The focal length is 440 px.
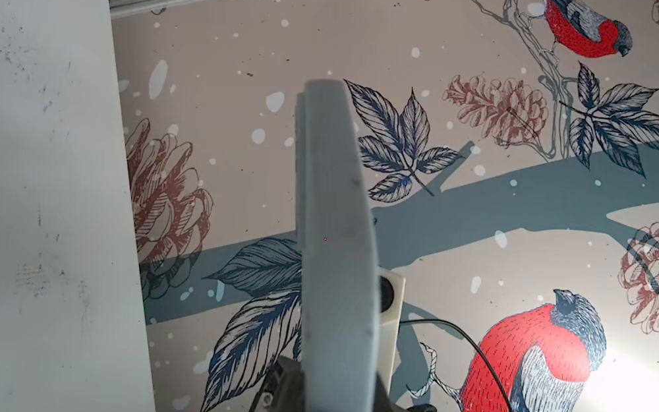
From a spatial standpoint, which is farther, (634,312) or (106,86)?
(634,312)

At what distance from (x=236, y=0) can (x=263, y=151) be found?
26.2 cm

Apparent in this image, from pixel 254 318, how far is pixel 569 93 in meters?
0.613

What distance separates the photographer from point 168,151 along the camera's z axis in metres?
0.730

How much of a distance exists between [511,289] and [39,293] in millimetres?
618

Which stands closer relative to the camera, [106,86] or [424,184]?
[106,86]

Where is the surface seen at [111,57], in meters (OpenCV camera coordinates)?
(-0.333, -0.214, 0.653)

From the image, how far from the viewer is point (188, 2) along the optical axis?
0.745 m

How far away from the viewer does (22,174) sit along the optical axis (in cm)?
41.9

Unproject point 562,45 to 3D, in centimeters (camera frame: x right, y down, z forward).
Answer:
(39.9, -26.0, 73.1)

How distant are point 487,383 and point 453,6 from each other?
0.571 m

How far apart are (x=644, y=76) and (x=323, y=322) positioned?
869 millimetres

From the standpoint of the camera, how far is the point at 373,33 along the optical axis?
29.00 inches

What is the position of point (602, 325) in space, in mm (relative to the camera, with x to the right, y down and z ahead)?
(415, 163, 709)

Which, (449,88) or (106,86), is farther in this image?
(449,88)

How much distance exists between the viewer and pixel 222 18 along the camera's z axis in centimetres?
74.2

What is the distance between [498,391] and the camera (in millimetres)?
708

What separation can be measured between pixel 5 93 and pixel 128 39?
1.252 feet

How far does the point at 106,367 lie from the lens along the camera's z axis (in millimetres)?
532

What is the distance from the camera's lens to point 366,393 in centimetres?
7.2

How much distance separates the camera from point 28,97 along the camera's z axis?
1.441 feet
